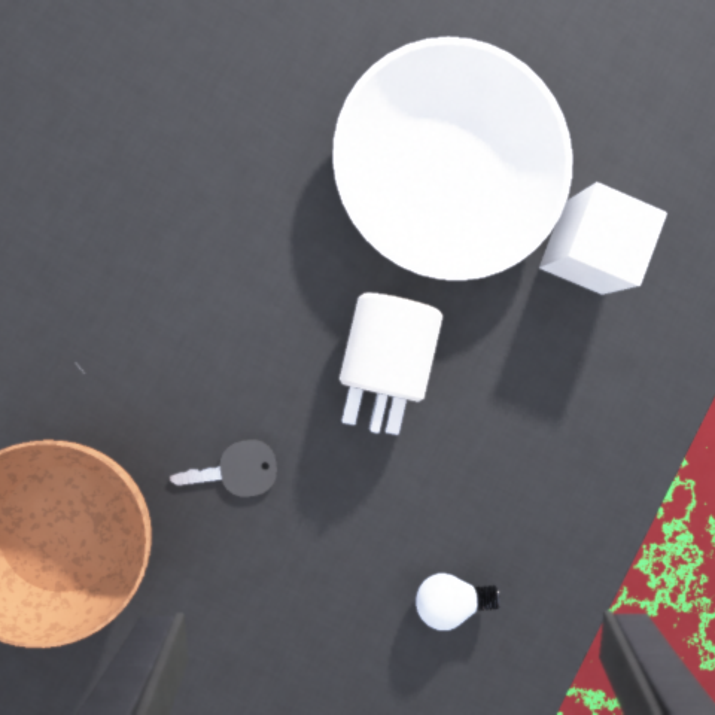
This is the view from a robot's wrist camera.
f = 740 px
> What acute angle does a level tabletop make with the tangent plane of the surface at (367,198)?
42 deg
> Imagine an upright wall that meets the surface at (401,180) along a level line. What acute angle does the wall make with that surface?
90 deg
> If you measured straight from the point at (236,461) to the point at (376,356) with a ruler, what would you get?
3.5 in
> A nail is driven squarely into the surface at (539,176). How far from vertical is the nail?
45 deg
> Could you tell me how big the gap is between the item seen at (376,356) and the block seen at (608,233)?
2.5 in
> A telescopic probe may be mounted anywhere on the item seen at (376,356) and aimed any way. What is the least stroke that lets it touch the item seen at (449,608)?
2.8 in
